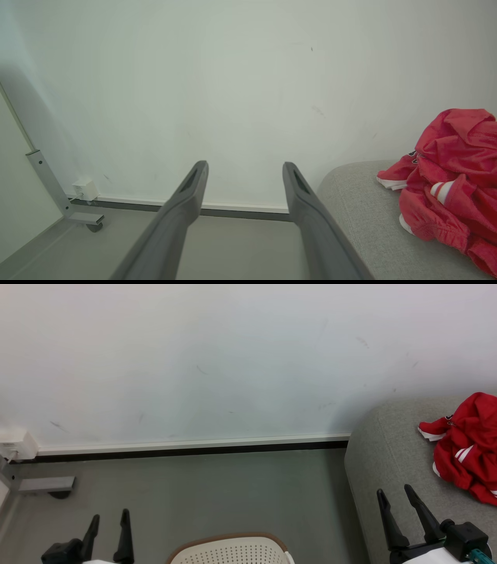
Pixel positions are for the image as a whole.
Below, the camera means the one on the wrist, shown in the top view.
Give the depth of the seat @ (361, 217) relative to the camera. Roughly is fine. 31 centimetres from the camera.
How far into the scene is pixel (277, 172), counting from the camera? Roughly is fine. It's about 65 centimetres away.
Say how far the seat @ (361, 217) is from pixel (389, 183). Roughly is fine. About 8 centimetres, straight-line.
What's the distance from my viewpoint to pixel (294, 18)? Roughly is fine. The camera is 47 centimetres from pixel (294, 18).
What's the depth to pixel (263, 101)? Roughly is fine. It's roughly 56 centimetres from the lens.
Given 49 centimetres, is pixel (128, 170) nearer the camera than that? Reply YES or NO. NO
